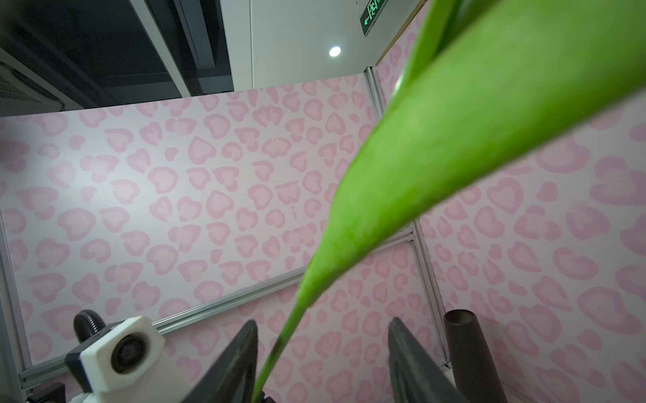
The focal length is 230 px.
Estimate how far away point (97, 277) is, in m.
0.539
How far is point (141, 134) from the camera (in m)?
0.602
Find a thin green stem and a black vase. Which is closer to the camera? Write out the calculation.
Thin green stem: pixel (297, 314), depth ≈ 8.0 cm
Black vase: pixel (478, 384), depth ≈ 49.7 cm
Compare the depths: 8.0 < 49.7
Closer to the camera: thin green stem
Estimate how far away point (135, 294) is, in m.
0.556
